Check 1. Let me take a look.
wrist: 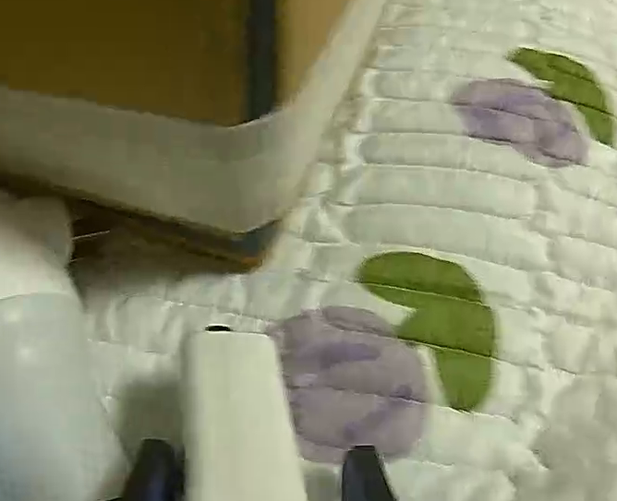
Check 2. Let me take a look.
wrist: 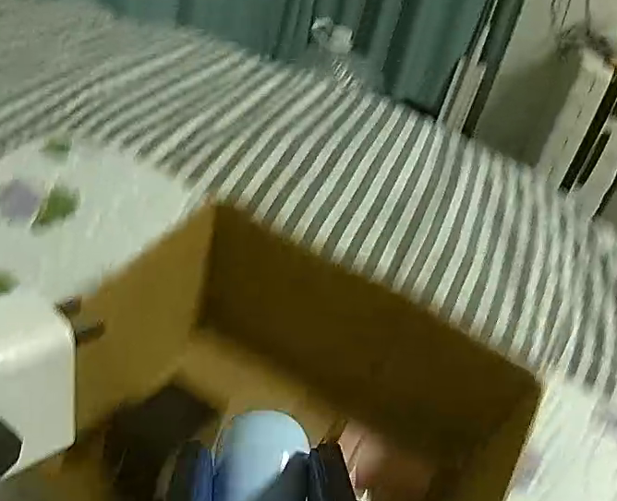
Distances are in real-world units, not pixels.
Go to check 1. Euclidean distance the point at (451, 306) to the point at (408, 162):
5.0 centimetres
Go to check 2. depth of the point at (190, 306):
36.5 centimetres
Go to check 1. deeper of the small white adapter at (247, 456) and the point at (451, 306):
the point at (451, 306)
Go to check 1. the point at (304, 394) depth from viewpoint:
13.9 centimetres
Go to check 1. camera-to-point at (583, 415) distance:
13.4 centimetres
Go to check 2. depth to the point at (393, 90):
234.6 centimetres
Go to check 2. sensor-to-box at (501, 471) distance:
25.9 centimetres
